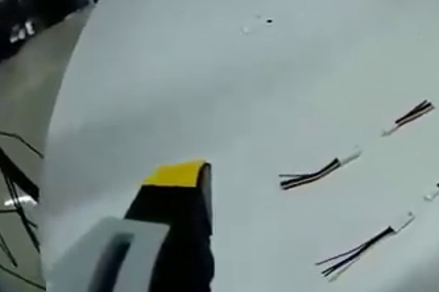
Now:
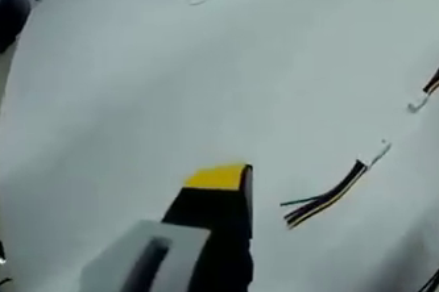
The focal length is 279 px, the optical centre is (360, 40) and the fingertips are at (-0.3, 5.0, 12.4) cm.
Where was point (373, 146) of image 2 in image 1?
[348, 149]
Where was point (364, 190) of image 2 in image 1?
[336, 179]
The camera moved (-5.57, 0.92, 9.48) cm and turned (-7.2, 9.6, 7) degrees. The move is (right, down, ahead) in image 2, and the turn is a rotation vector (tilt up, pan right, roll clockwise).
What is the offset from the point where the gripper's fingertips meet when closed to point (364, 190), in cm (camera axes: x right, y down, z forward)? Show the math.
Same point in image 1: (336, 179)
Lens distortion: large, but it has little effect on this depth
With the camera's turn undone = (336, 179) rotated by (7.2, -9.6, -7) degrees = (305, 145)
Shift in x = 305 - 364 = -59 px
Pixels from centre = 305 - 360 = -55 px
Depth = (focal length * move right - pixels from centre * move ahead) / shift = (279 * (-5.57) - (-55) * 9.48) / (-59) = (-1554.03 - (-521.4)) / (-59) = -1032.63 / (-59) = 17.5 cm
Right of the camera ~ 0.3 cm
Down from the camera ~ 10.5 cm
Offset = (right, down, depth) - fingertips = (0.3, 10.5, 17.5) - (-0.3, 5.0, 12.4) = (0.6, 5.5, 5.1) cm
Would the fingertips close on that exact spot? no
